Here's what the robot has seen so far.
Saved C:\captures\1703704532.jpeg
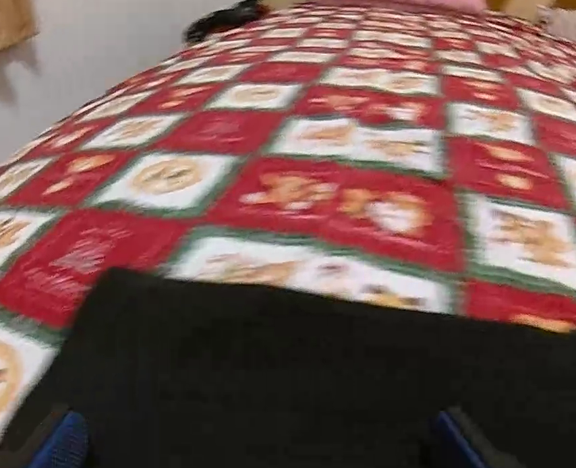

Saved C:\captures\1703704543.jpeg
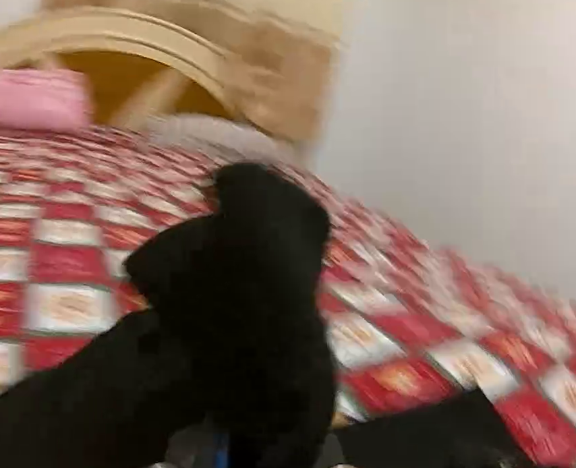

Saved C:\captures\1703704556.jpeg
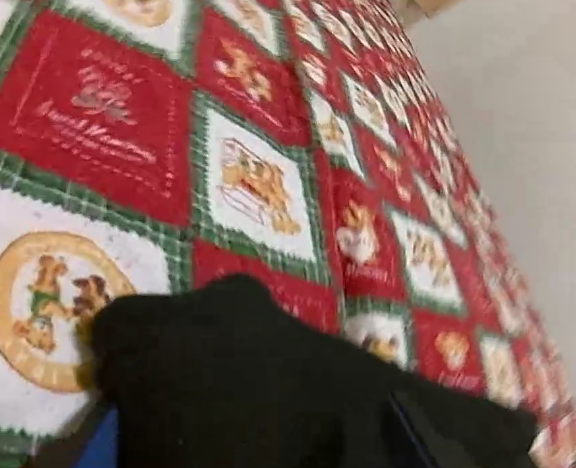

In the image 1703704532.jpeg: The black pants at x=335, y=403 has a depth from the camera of 14.7 cm.
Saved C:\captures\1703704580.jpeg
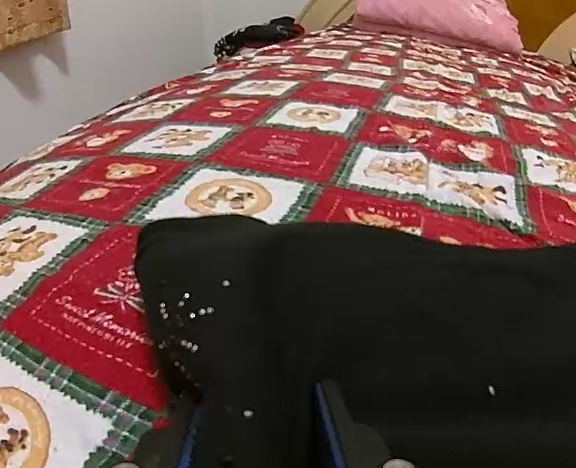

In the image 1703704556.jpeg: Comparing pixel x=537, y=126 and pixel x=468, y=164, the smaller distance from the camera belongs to pixel x=468, y=164.
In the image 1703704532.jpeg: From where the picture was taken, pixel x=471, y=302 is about 18.6 cm away.
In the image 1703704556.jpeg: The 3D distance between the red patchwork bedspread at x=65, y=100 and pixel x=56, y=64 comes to 2.2 cm.
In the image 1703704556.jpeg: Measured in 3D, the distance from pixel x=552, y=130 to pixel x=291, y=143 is 176.3 cm.
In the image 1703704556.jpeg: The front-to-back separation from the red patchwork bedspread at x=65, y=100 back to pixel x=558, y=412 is 30.5 cm.
